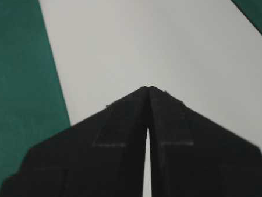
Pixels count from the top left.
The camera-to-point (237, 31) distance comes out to 15.3 in.
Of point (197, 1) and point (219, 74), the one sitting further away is point (197, 1).
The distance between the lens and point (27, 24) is 19.0 in.
